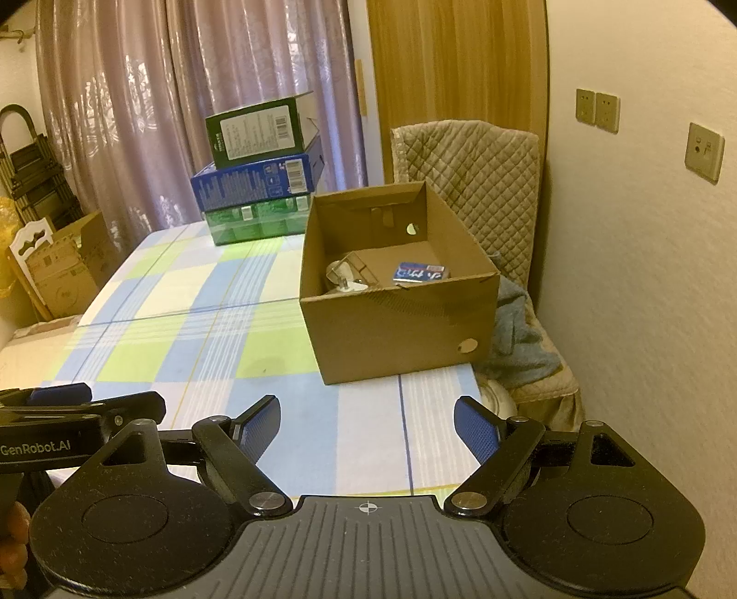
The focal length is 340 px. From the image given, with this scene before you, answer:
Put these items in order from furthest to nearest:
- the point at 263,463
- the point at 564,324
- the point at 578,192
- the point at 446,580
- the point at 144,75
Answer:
the point at 144,75 > the point at 564,324 > the point at 578,192 > the point at 263,463 > the point at 446,580

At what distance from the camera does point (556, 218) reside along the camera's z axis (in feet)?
2.910

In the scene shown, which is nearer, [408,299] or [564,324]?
[408,299]

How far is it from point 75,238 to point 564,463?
1592 mm

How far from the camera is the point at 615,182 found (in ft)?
1.937

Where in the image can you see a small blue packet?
(420,273)

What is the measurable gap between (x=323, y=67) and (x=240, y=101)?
437mm

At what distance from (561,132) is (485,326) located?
0.756m

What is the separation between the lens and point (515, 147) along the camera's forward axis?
30.74 inches

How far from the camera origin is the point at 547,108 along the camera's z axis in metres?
0.761

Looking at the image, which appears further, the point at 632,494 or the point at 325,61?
the point at 325,61

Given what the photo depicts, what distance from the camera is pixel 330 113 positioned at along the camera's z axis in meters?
1.475

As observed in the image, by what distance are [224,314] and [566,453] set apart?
57.5 centimetres

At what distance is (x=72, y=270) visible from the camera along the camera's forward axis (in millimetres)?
1049

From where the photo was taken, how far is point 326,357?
389mm

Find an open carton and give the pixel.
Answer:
(396, 323)

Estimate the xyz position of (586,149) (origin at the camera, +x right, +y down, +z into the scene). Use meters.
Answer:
(0.550, -0.424, 0.661)

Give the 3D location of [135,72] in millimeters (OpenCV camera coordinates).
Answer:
(-1184, -1261, 1119)

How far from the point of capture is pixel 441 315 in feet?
1.197
